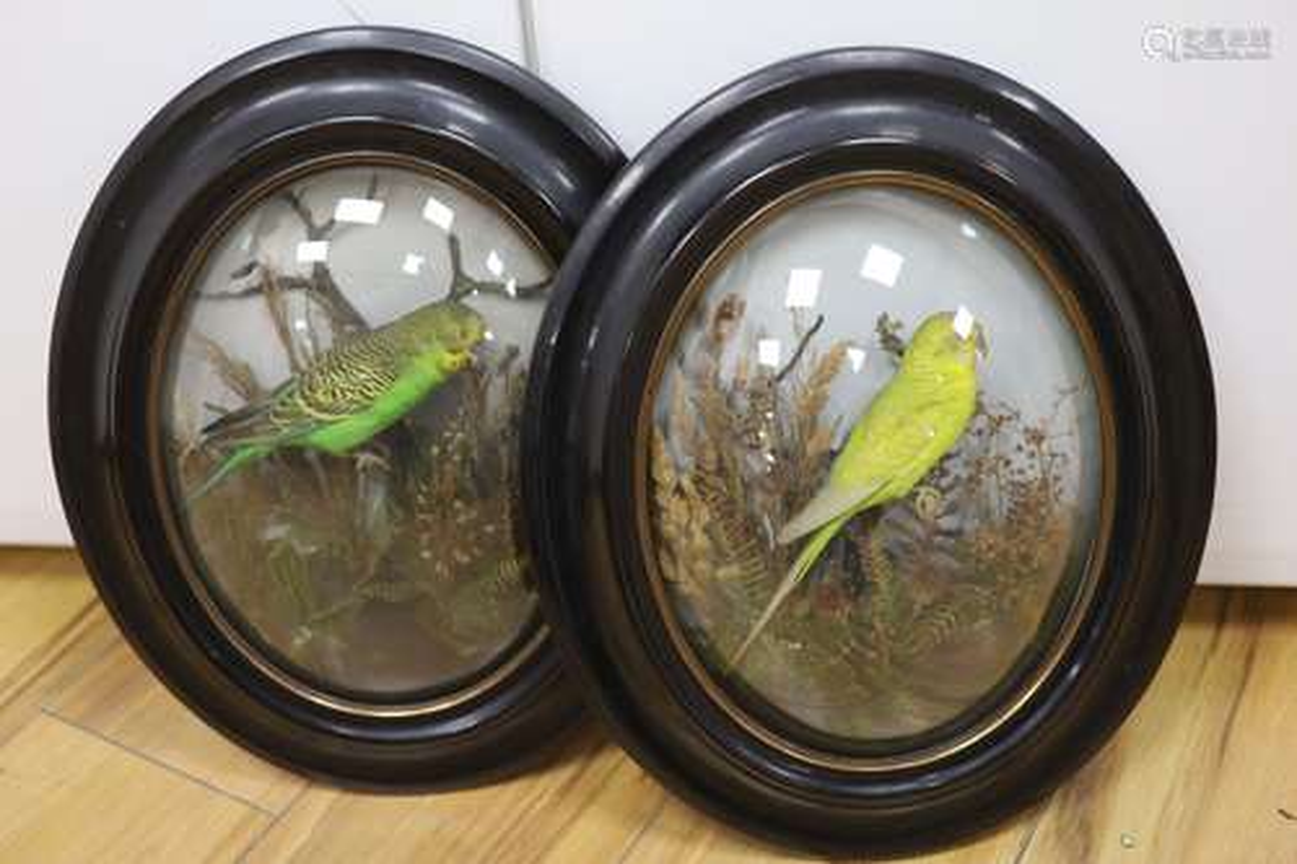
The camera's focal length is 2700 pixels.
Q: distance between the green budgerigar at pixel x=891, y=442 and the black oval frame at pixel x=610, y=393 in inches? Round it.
5 in.
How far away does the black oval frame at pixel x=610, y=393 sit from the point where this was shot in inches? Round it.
45 in.
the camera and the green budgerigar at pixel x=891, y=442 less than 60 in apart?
Yes.
